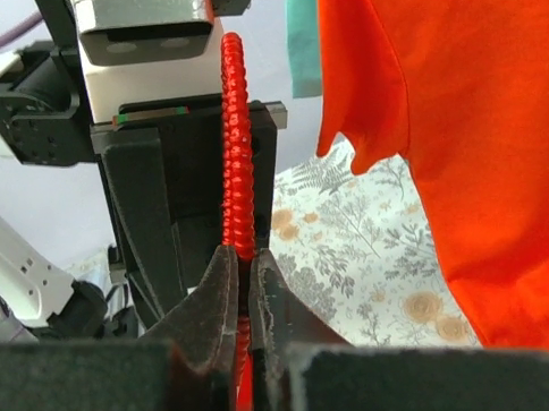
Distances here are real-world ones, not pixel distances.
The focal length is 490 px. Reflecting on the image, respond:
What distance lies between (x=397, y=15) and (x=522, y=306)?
0.920 feet

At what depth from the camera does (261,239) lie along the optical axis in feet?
0.664

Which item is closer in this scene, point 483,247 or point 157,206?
point 157,206

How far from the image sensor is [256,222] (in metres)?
0.201

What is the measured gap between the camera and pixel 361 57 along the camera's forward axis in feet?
1.148

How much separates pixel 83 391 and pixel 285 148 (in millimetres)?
860

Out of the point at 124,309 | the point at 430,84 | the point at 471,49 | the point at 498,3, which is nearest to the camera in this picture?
the point at 498,3

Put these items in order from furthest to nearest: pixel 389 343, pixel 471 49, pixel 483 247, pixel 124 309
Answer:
pixel 124 309
pixel 389 343
pixel 483 247
pixel 471 49

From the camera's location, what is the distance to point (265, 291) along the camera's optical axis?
10.4 cm

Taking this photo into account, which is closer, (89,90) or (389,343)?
(89,90)

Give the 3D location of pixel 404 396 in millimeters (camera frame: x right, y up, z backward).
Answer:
(8, -12, -33)

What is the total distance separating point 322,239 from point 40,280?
358 mm

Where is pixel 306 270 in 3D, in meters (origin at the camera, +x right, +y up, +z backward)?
(0.041, -0.084, -0.646)

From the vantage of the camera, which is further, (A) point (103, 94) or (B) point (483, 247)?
(B) point (483, 247)

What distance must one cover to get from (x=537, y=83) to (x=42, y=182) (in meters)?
0.748

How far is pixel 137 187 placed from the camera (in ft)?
0.591

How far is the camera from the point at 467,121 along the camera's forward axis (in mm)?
357

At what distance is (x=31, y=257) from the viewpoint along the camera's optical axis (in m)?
0.531

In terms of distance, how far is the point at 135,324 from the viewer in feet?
2.268

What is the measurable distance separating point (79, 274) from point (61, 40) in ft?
2.291

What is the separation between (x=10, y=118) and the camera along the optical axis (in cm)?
28.6

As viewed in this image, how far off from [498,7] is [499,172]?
12.5 centimetres

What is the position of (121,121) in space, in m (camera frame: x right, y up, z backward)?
(-0.058, 0.032, -0.182)
